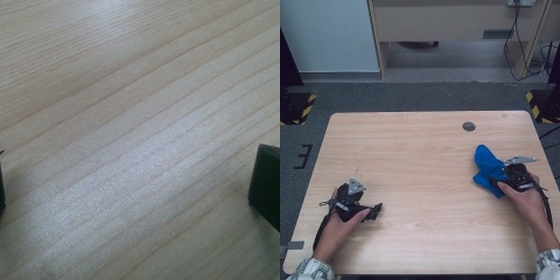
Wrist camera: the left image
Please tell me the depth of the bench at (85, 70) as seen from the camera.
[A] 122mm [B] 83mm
[A]
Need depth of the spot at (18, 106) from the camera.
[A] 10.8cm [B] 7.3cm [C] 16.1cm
[A]
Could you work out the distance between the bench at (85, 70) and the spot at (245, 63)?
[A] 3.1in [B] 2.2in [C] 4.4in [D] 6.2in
[A]
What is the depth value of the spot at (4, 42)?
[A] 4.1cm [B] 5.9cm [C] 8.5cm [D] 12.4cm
[D]
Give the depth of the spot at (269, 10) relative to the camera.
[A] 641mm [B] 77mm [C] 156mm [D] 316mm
[C]
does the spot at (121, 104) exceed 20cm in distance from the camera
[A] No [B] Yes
[A]
